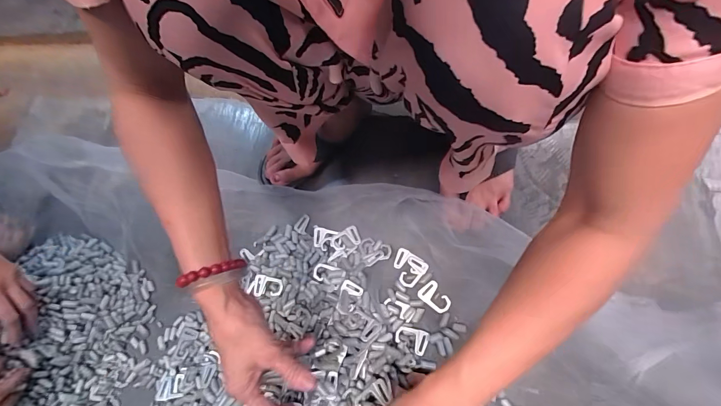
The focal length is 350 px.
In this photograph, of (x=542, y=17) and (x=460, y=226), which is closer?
(x=542, y=17)

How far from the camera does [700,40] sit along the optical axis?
6.38 inches

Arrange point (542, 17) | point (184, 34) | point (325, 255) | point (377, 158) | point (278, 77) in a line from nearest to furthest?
point (542, 17) → point (184, 34) → point (278, 77) → point (325, 255) → point (377, 158)

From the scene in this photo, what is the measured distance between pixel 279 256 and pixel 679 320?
467mm

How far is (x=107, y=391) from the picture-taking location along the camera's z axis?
1.613ft

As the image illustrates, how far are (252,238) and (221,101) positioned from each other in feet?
0.873

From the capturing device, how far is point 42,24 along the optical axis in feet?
3.235

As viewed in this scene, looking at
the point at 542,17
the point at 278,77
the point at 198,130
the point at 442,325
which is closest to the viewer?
the point at 542,17

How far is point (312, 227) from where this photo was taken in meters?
0.543

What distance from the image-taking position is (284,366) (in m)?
0.325

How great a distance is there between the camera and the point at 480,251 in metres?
0.481

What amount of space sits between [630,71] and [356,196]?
1.264 ft

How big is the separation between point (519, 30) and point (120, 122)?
0.320 meters

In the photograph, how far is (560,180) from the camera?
0.523 metres

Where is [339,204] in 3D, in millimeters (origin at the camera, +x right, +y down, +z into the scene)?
(-32, 2, 543)

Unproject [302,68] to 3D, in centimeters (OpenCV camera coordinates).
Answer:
(-4.3, -9.9, 26.1)

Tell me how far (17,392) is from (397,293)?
48.4 cm

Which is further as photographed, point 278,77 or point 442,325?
point 442,325

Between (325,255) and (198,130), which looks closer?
(198,130)

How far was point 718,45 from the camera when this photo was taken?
16.2cm

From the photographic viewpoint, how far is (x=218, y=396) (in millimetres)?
449

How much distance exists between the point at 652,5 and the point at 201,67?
0.807 feet

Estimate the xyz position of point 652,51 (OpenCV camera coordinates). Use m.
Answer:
(0.142, -0.074, 0.173)
